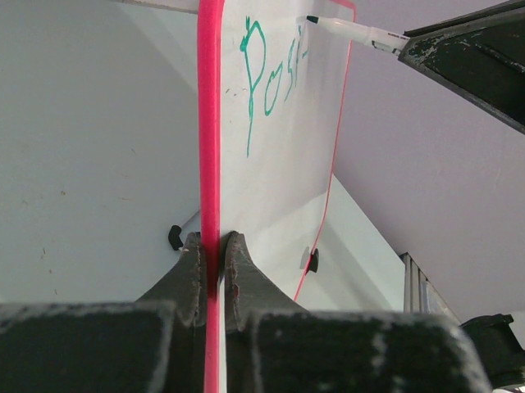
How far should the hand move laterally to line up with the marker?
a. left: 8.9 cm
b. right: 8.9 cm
b. right: 8.9 cm
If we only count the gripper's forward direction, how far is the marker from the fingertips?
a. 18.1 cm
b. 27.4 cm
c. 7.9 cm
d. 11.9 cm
d. 11.9 cm
